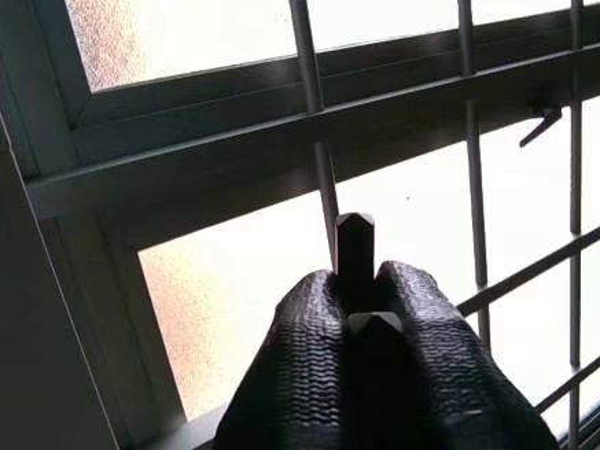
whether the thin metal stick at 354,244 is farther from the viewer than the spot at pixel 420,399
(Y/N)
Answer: Y
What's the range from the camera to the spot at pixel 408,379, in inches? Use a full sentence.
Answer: The range from the camera to the spot at pixel 408,379 is 2.7 in.
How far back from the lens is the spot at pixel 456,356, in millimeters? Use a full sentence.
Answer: The spot at pixel 456,356 lies at roughly 67 mm from the camera.
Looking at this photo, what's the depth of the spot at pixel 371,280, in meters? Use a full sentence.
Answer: In this image, the depth of the spot at pixel 371,280 is roughly 0.090 m.
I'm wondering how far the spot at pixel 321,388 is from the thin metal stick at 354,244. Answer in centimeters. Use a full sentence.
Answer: Taking depth into account, the thin metal stick at 354,244 and the spot at pixel 321,388 are 3.2 cm apart.
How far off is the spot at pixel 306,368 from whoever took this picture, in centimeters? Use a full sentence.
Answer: The spot at pixel 306,368 appears at a camera distance of 6.6 cm.
